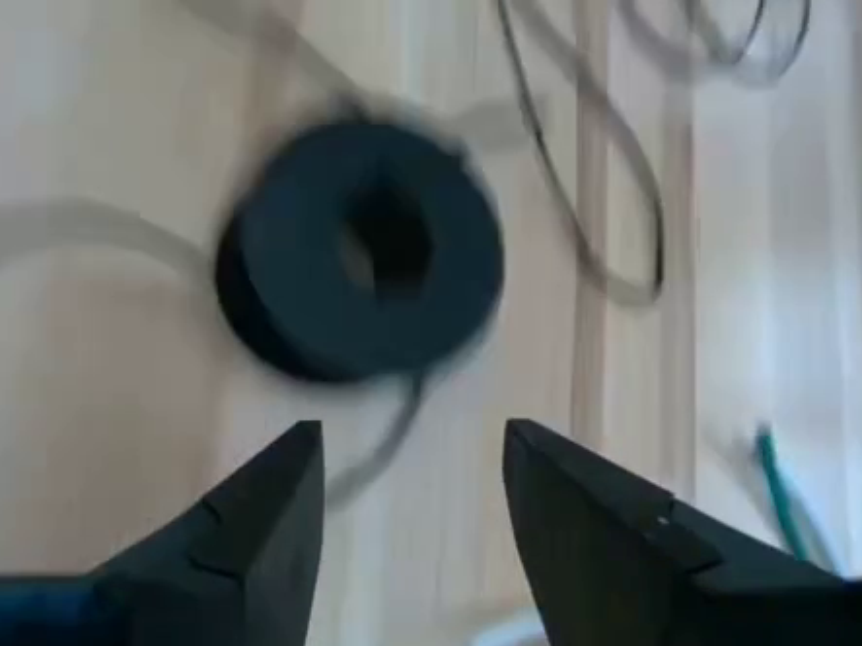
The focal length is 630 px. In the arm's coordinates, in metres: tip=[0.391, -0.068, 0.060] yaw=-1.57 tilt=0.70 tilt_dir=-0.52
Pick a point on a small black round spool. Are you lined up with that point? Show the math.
Small black round spool: pixel (339, 222)
Where the gripper would land if lowered vertically: (299, 465)
Error right in the image ≈ -0.003 m
Error up in the image ≈ 0.055 m
Image right, in the arm's axes = (cos(yaw), sin(yaw)) = (cos(-1.57), sin(-1.57)) = (0.001, -1.000)
Image up, in the arm's axes = (-sin(yaw), cos(yaw)) = (1.000, 0.001)
Move = error right × image right + error up × image up = -0.003 × (0.001, -1.000) + 0.055 × (1.000, 0.001) = (0.055, 0.003) m
Goal = tip + move = (0.391, -0.068) + (0.055, 0.003) = (0.446, -0.065) m
Distance to move = √(0.055² + 0.003²) = 0.055 m
Lined up (within 0.02 m)? 0.055 ≥ 0.02, so no
